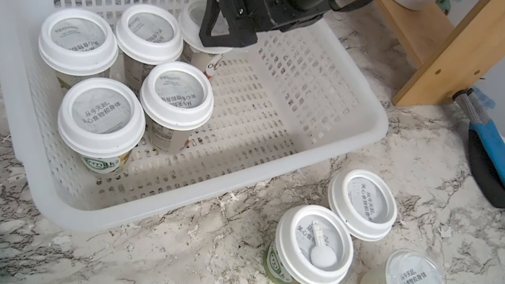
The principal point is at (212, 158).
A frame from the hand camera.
Give the 3D coordinates of the yogurt cup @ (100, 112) relative to the camera origin, in inches, with the axis convention x right, y up, z backward.
=> (-3.9, 1.7, -10.3)
